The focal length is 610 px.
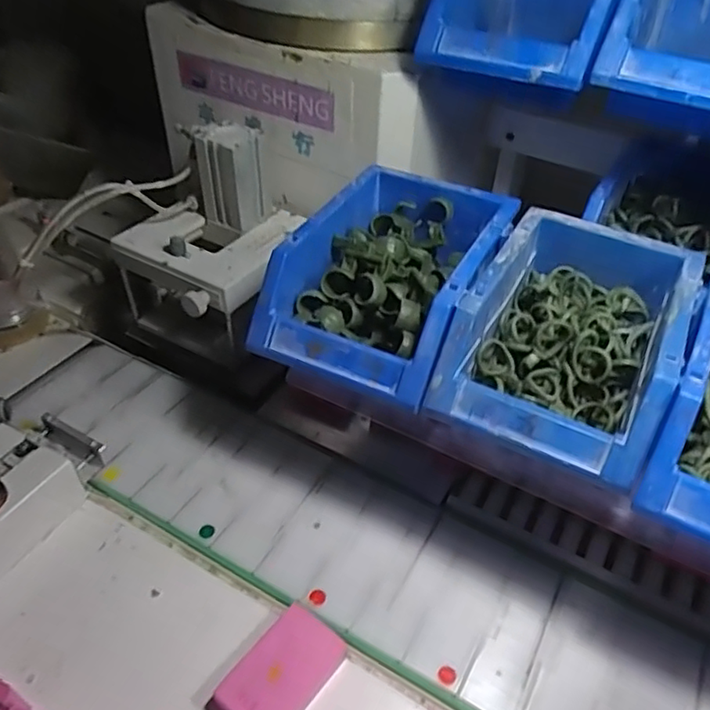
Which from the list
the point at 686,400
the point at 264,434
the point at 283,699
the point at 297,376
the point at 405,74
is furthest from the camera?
the point at 264,434

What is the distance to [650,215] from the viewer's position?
19.79 inches

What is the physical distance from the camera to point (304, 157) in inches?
21.28

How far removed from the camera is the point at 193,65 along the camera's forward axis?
1.776 ft

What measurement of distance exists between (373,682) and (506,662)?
8.5 centimetres

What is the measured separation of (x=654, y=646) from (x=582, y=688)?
6.0 centimetres

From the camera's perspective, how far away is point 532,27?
0.55 m

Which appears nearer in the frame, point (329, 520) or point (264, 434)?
point (329, 520)

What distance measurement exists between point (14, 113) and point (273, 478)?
0.67 metres

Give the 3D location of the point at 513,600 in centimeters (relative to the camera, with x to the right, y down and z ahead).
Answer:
(10.7, 16.6, 40.3)

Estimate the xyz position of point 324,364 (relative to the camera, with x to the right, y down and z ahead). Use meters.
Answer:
(-0.019, 0.006, 0.379)

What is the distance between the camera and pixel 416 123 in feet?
1.61

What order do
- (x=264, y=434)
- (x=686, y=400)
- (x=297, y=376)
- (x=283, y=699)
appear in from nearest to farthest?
(x=686, y=400) < (x=283, y=699) < (x=297, y=376) < (x=264, y=434)

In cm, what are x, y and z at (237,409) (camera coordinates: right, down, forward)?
(-10.4, 4.9, 54.0)

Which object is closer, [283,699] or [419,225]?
[283,699]

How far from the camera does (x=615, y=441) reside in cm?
31.7

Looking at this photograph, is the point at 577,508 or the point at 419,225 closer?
the point at 577,508

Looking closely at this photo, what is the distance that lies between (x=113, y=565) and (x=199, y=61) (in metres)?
0.42

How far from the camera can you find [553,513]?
0.46 m

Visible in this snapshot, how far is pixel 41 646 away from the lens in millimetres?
388

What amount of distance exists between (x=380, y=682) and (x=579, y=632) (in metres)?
0.14

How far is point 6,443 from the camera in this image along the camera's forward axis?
1.503 feet

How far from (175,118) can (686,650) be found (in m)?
0.60
